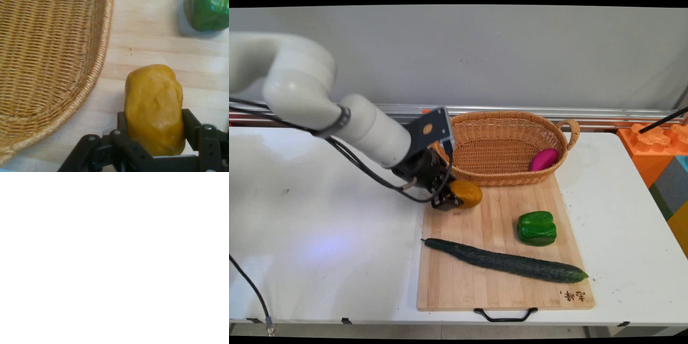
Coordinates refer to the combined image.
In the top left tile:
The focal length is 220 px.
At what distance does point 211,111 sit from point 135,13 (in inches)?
6.87

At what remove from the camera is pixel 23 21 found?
1.125ft

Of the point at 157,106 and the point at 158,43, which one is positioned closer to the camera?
the point at 157,106

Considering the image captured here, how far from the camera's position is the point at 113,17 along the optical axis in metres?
0.328

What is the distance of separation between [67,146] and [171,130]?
0.168 metres

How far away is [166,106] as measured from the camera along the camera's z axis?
0.165 metres

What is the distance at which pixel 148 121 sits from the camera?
0.530ft

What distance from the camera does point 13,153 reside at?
0.239 meters

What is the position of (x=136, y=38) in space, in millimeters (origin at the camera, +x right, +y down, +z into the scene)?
(32, -67, 312)

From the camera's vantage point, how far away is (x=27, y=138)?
9.60 inches

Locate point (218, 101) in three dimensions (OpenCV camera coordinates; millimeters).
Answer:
(129, 19, 272)

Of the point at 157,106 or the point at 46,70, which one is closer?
the point at 157,106

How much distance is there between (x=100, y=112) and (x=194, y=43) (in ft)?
0.519

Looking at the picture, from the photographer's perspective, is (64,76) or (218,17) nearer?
(218,17)

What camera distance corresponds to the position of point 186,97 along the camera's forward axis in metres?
0.279

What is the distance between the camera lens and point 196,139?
14.4 centimetres

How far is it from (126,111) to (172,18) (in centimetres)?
19.7

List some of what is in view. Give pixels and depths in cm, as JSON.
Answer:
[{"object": "wicker basket", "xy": [47, 61], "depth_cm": 31.8}, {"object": "yellow-brown potato", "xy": [154, 108], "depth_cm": 16.5}, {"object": "green bell pepper", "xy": [207, 13], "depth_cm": 26.2}, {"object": "wooden cutting board", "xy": [150, 47], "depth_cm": 30.5}]
